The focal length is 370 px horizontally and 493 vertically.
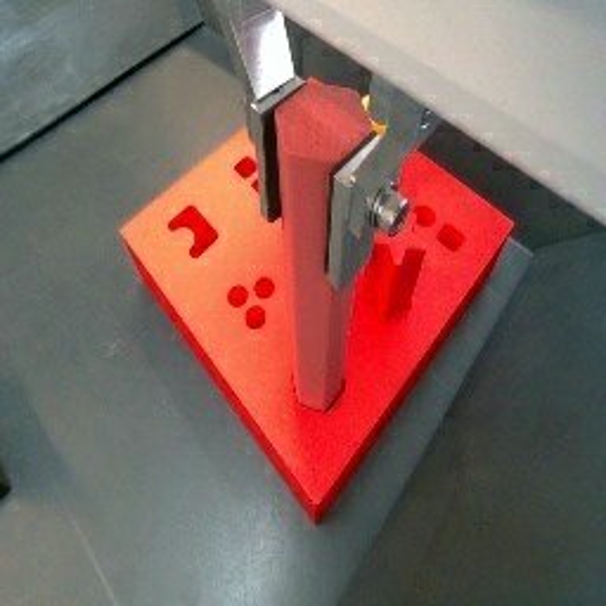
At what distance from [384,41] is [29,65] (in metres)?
0.520

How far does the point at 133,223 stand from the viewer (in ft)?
1.005

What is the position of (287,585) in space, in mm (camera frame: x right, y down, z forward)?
(-6, 137, 236)

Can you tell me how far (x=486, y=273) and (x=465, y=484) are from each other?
0.453 feet

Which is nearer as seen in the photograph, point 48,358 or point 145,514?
point 145,514

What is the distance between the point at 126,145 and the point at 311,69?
227 millimetres

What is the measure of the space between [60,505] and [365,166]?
11.06 inches

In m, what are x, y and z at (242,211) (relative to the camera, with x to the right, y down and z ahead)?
(-0.045, -0.057, 0.308)

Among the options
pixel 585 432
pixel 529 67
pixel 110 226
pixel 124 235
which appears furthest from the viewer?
pixel 110 226

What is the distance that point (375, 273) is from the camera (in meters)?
0.241

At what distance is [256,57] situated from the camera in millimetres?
120

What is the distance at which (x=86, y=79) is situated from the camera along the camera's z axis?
0.463 metres

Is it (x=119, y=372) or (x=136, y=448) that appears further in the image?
(x=119, y=372)

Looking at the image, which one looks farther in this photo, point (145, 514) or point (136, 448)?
point (136, 448)

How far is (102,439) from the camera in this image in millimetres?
282

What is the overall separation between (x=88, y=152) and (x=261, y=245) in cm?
27.0

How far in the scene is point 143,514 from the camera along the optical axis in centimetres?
25.7

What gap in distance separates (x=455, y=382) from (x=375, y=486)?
0.300ft

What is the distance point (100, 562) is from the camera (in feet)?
0.806

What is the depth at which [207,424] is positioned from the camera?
0.931 feet

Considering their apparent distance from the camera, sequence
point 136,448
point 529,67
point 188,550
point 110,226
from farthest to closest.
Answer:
point 110,226
point 136,448
point 188,550
point 529,67

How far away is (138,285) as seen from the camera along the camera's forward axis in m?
0.342

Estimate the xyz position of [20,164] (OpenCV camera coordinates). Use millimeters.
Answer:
(-318, -120, 421)
